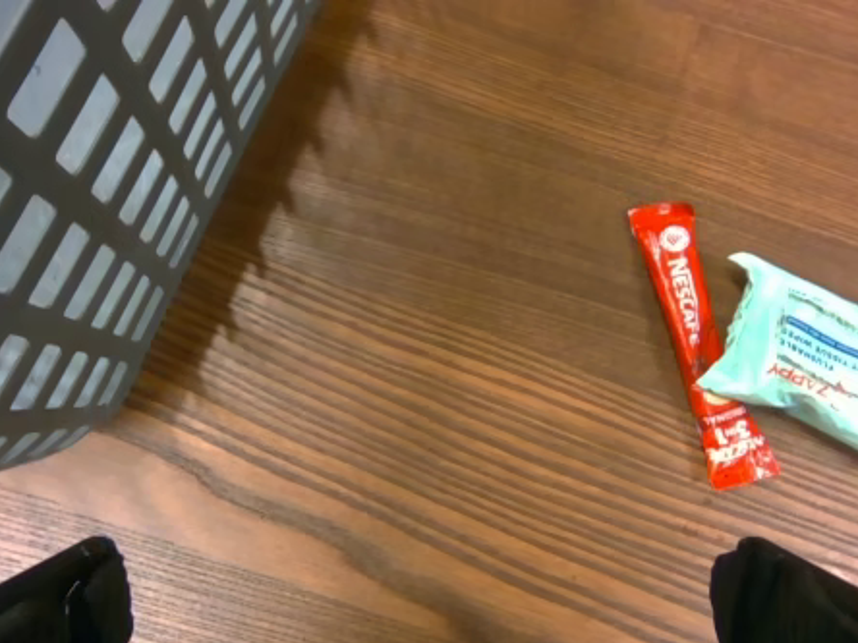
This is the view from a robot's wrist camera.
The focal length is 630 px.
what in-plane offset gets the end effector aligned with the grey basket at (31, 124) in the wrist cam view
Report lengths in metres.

0.095 m to the left / 0.055 m up

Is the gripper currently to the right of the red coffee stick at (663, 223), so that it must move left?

No

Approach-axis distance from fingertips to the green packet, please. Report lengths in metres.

About 0.202 m

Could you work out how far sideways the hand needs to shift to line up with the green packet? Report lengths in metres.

0.192 m to the right

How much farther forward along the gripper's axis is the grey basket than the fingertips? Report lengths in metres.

About 0.087 m

